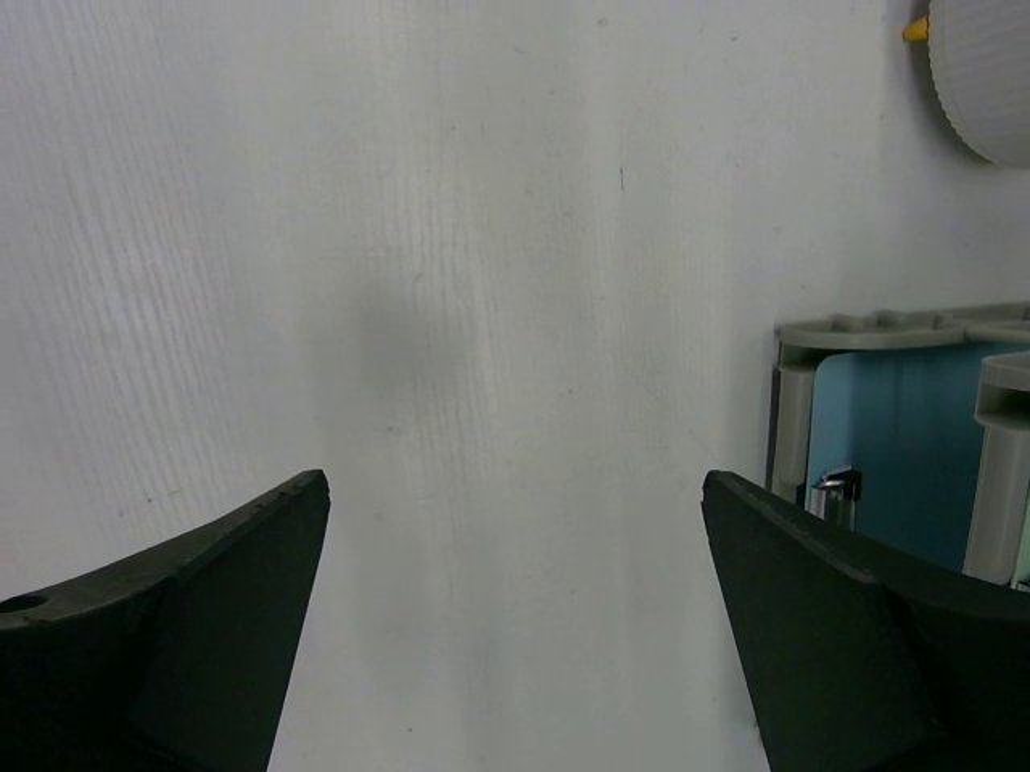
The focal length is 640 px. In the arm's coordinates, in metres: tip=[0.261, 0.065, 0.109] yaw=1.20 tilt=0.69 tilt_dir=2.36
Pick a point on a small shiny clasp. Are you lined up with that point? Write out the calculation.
Small shiny clasp: pixel (836, 488)
Going straight down, the gripper lands at: (422, 385)
Offset right in the picture ≈ 0.201 m
Offset up in the picture ≈ -0.062 m
Picture right, in the arm's axes = (cos(yaw), sin(yaw)) = (cos(1.20), sin(1.20)) = (0.362, 0.932)
Picture up, in the arm's axes = (-sin(yaw), cos(yaw)) = (-0.932, 0.362)
Move = offset right * picture right + offset up * picture up = 0.201 * (0.362, 0.932) + (-0.062) * (-0.932, 0.362) = (0.131, 0.165) m
New position = tip + move = (0.261, 0.065) + (0.131, 0.165) = (0.392, 0.230) m
Length of the move = sqrt(0.131^2 + 0.165^2) = 0.211 m
Lined up (within 0.02 m)? 0.211 >= 0.02, so no
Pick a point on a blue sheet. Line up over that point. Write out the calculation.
Blue sheet: pixel (885, 467)
Going straight down, the gripper lands at: (422, 385)
Offset right in the picture ≈ 0.235 m
Offset up in the picture ≈ -0.057 m
Picture right, in the arm's axes = (cos(yaw), sin(yaw)) = (cos(1.20), sin(1.20)) = (0.362, 0.932)
Picture up, in the arm's axes = (-sin(yaw), cos(yaw)) = (-0.932, 0.362)
Move = offset right * picture right + offset up * picture up = 0.235 * (0.362, 0.932) + (-0.057) * (-0.932, 0.362) = (0.138, 0.198) m
New position = tip + move = (0.261, 0.065) + (0.138, 0.198) = (0.399, 0.263) m
Length of the move = sqrt(0.138^2 + 0.198^2) = 0.241 m
Lined up to begin with (within 0.02 m)? 0.241 >= 0.02, so no
